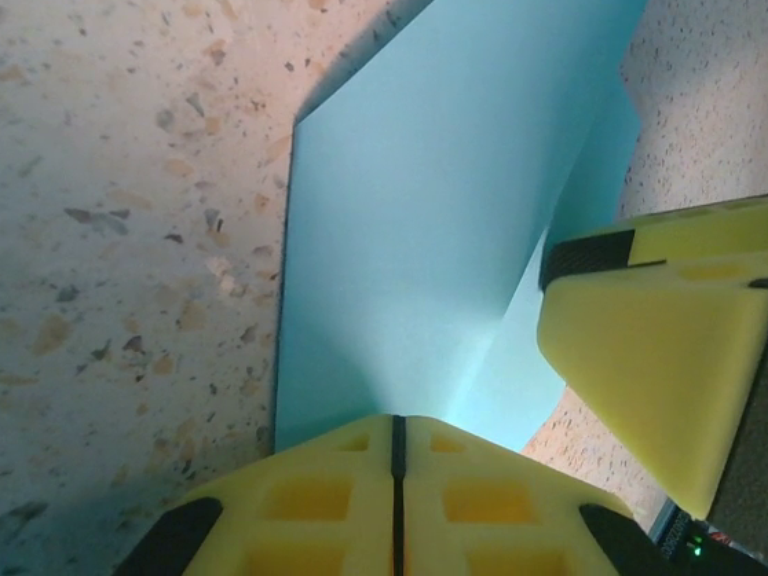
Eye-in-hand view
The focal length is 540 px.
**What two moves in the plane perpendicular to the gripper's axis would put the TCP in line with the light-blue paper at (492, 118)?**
right: 1.8 centimeters and up: 4.6 centimeters

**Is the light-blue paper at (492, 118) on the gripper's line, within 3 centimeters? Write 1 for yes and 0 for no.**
0

